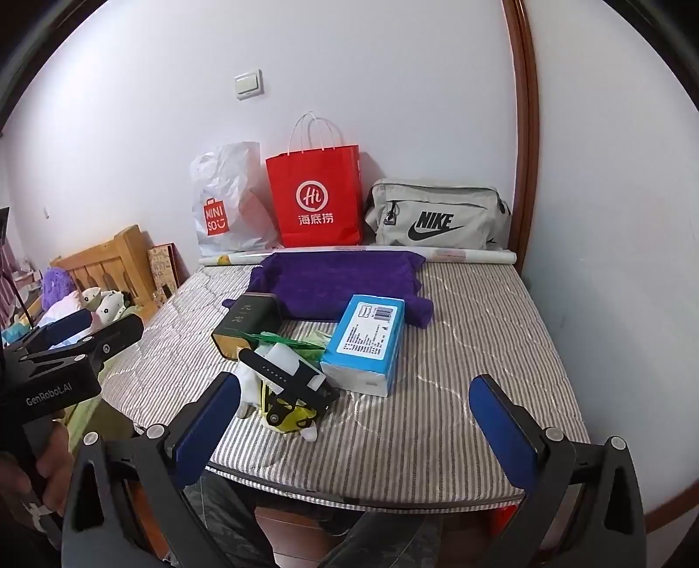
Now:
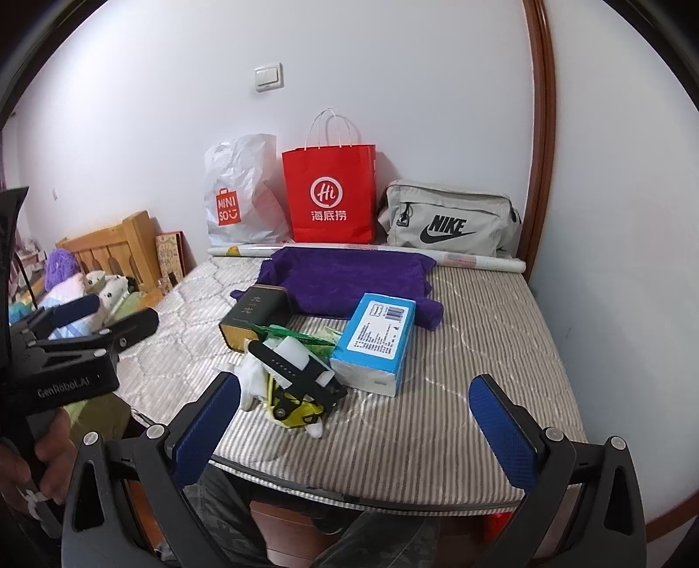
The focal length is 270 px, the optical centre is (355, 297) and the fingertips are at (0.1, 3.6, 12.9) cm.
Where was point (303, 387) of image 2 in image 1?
[295, 392]
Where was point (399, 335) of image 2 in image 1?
[388, 335]
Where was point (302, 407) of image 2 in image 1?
[295, 412]
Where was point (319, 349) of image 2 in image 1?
[309, 354]
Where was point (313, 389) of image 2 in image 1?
[304, 394]
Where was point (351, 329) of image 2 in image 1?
[339, 332]
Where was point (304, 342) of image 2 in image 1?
[294, 347]
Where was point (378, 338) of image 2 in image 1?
[368, 339]
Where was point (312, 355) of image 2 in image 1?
[302, 360]
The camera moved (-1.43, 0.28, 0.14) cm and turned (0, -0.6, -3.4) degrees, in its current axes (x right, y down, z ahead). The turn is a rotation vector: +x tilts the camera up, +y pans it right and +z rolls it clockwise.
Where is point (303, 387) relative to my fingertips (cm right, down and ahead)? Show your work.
In image 1: (295, 392)
Lens distortion: too large to triangulate
Depth by eye ≈ 31.7 cm
Right of the camera ≈ -6.4 cm
Down from the camera ≈ 11.0 cm
From the fingertips = (right, down, depth) - fingertips = (-6.4, 11.0, 31.7) - (0.1, 3.6, 12.9) = (-6.5, 7.4, 18.8) cm
Would closing now pinch that exact spot? no
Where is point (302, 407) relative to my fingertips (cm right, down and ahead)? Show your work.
In image 1: (295, 412)
Lens distortion: too large to triangulate
Depth by eye ≈ 31.1 cm
Right of the camera ≈ -6.5 cm
Down from the camera ≈ 13.6 cm
From the fingertips = (right, down, depth) - fingertips = (-6.5, 13.6, 31.1) - (0.1, 3.6, 12.9) = (-6.6, 10.0, 18.2) cm
Would closing now pinch that exact spot? no
